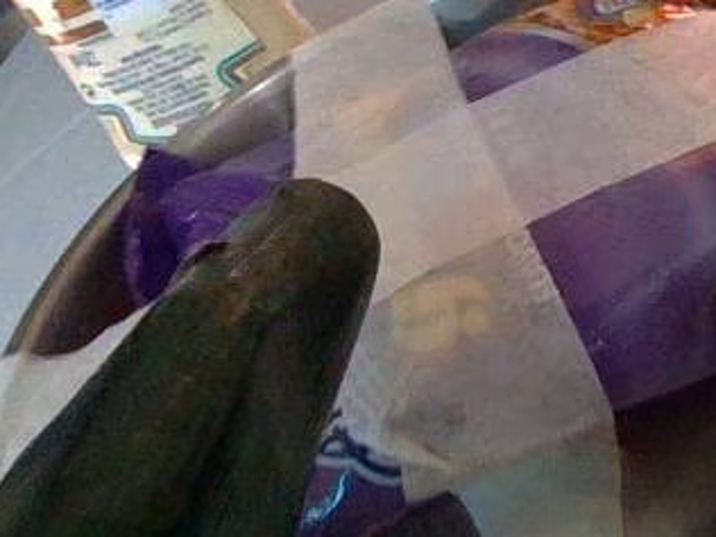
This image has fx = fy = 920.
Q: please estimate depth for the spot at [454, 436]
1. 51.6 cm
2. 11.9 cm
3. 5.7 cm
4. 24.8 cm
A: 2. 11.9 cm
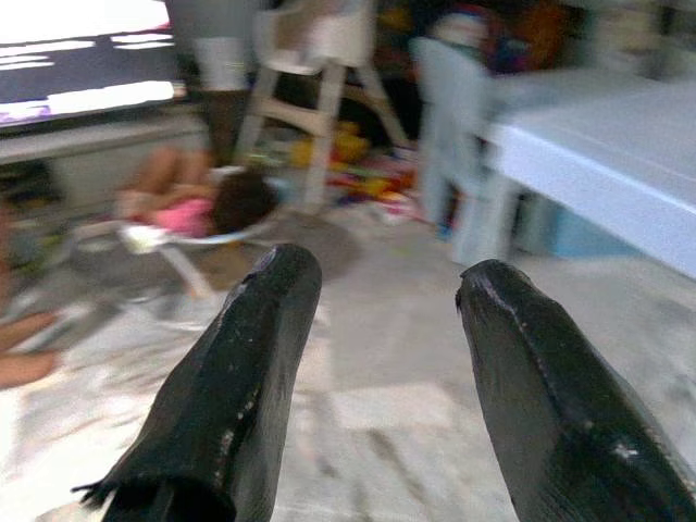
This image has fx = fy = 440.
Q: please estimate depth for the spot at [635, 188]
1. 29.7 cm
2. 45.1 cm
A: 1. 29.7 cm
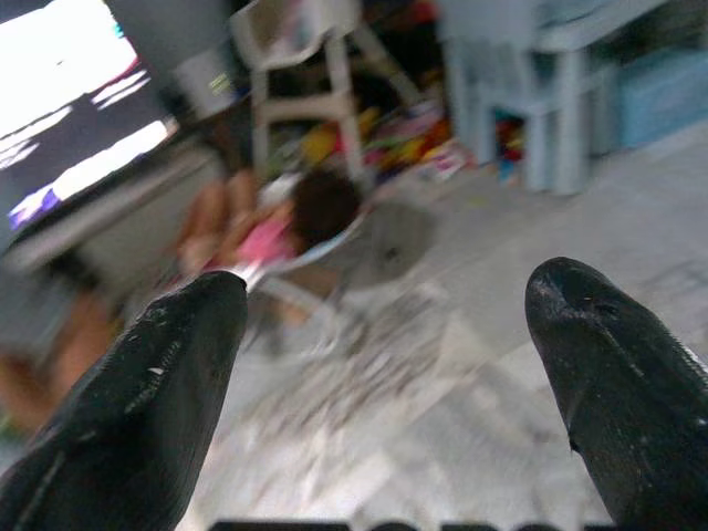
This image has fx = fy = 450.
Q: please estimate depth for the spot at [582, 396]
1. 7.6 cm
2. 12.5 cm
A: 1. 7.6 cm
